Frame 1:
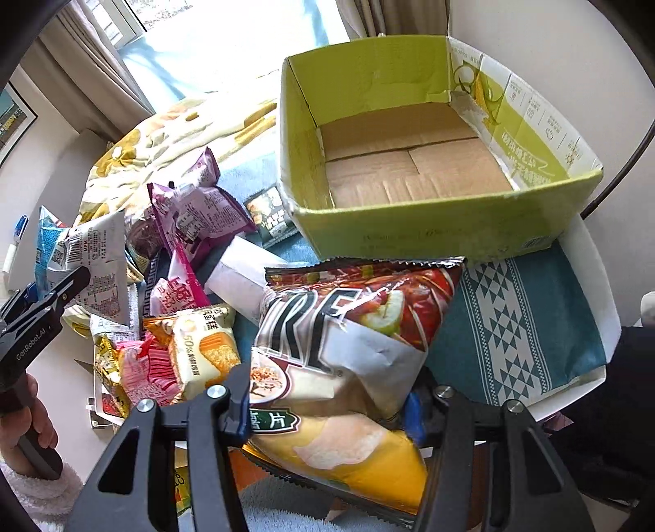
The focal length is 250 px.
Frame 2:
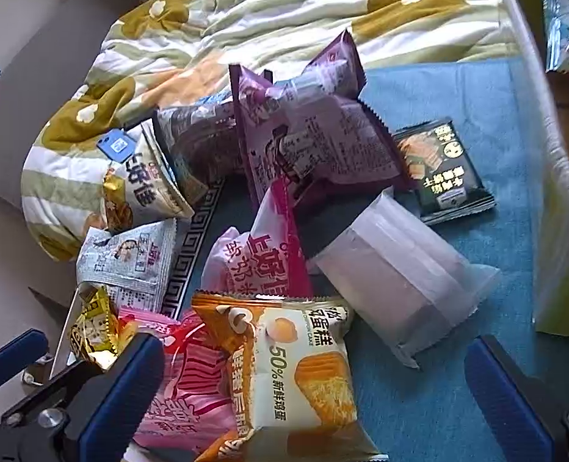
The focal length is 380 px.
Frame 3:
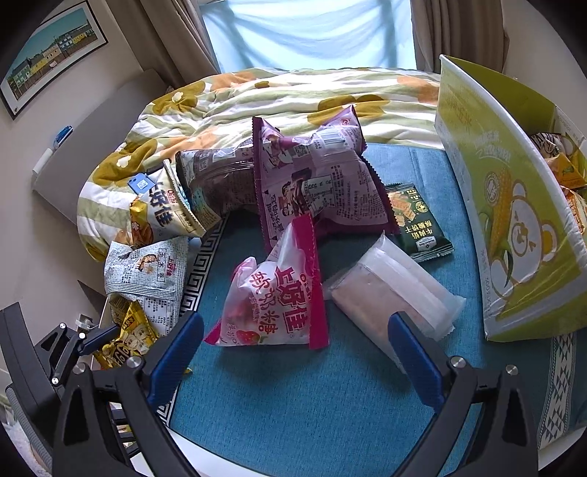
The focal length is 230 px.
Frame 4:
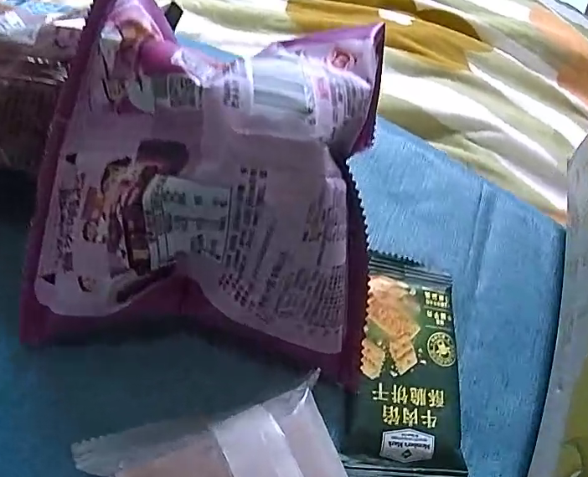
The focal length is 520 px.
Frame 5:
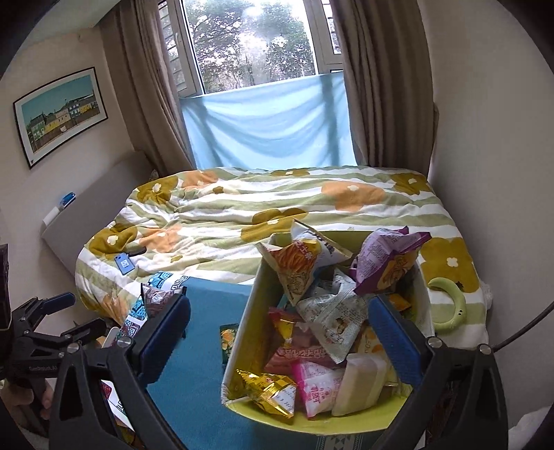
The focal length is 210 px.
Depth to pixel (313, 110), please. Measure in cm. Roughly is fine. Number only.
119
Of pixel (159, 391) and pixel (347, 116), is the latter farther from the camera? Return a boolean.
true
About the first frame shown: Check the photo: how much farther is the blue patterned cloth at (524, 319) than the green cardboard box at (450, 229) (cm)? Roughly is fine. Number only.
4
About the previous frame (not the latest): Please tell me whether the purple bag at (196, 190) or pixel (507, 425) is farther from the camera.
pixel (507, 425)
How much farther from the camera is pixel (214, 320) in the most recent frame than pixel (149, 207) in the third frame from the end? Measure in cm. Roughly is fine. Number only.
21
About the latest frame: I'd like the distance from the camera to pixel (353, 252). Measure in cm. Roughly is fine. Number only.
37
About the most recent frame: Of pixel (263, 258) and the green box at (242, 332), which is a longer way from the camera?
pixel (263, 258)
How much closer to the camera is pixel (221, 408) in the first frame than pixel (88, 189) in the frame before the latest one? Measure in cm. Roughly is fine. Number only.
8
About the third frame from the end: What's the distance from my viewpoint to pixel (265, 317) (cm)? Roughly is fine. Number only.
15
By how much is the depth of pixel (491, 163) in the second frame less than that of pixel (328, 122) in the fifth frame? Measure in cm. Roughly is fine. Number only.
99
